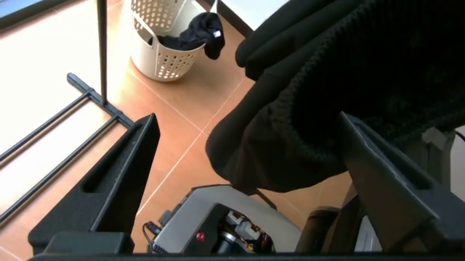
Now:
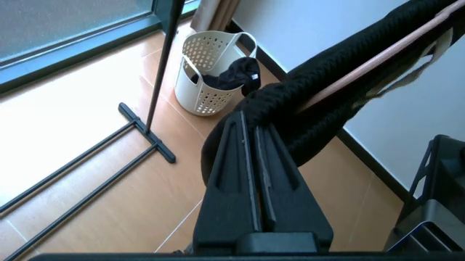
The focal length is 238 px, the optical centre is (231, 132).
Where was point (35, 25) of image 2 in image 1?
out of view
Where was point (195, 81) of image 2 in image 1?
[151, 43]
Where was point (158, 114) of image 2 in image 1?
[114, 83]
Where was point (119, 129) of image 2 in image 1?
[72, 102]
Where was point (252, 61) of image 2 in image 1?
[213, 16]
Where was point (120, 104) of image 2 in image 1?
[69, 74]
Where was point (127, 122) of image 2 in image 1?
[80, 94]
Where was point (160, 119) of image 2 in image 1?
[118, 89]
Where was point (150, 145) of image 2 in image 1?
[110, 117]
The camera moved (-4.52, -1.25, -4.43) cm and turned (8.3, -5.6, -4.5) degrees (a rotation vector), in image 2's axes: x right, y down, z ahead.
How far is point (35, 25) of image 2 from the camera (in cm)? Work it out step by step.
Match in image 1: out of view, so can't triangulate
Depth ~ 101.8 cm
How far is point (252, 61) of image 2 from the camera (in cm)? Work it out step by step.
Match in image 1: (213, 16)
Lens distortion: small
Corrected for the turn = (213, 16) rotated by (-8.3, 5.6, 4.5) degrees = (244, 56)
Shift in x = 244 - 252 = -8 px, too small to triangulate
Depth ~ 122.0 cm
